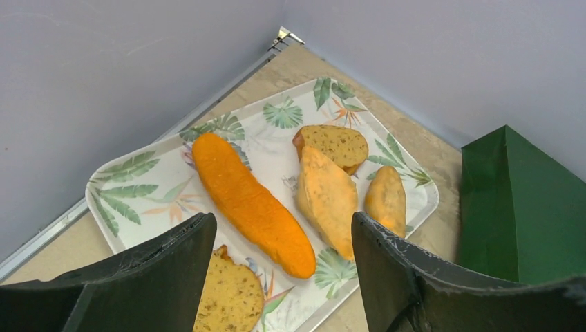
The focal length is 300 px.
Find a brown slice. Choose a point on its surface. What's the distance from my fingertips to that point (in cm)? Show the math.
Where the fingertips would meet: at (282, 217), depth ≈ 14.8 cm
Brown slice: at (338, 141), depth ≈ 47.2 cm
Forward = object depth − fingertip depth = 47.2 − 14.8 = 32.4 cm
Right of the fingertips ≈ 7.3 cm
Down from the fingertips ≈ -6.8 cm
Straight-line distance = √(forward² + right² + down²) = √(32.4² + 7.3² + (-6.8)²) = 33.9 cm
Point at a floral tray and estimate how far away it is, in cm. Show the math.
Position in the image: (145, 193)
Opposite edges: (193, 127), (346, 296)
Span in pixels = √((346 − 193)² + (296 − 127)²) = 228 px
Real span ≈ 31.1 cm
Distance from the camera = focal length × real span / span in pixels = 300 × 31.1 / 228 = 40.9 cm
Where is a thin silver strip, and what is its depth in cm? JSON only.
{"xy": [74, 214], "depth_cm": 35.0}
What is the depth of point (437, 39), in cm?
49.6
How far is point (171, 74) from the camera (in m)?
0.397
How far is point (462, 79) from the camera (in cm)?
51.8
